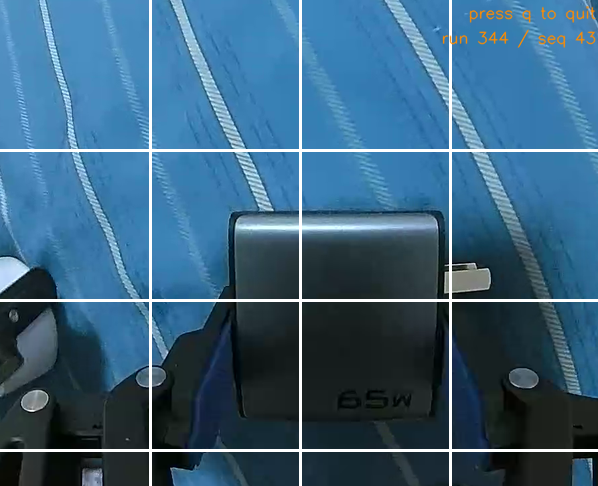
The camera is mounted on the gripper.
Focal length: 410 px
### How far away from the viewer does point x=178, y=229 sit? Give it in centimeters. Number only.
14.2

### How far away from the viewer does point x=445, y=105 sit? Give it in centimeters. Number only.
11.2

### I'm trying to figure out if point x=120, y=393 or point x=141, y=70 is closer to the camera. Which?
point x=120, y=393

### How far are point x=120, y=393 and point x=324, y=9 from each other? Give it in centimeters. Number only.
12.2

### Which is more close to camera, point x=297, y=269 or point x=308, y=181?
point x=297, y=269

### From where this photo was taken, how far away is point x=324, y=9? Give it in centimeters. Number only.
11.7

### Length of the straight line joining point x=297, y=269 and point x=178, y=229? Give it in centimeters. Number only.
5.8

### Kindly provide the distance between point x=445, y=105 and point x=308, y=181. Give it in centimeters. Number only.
4.8

